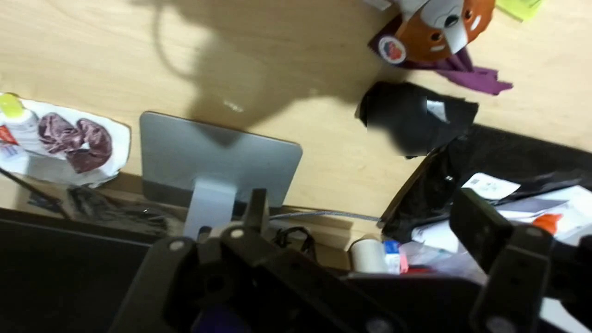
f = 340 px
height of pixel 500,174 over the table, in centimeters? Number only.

3.7

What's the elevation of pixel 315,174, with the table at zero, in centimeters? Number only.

0.0

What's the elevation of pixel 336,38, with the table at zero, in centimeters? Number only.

0.0

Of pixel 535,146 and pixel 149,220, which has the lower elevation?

pixel 535,146

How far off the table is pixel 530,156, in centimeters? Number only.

2.3

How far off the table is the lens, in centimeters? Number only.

39.8

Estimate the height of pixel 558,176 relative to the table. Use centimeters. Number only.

3.6

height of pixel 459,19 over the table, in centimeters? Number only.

5.4

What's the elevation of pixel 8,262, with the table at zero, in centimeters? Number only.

20.7

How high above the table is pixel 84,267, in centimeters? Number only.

20.5

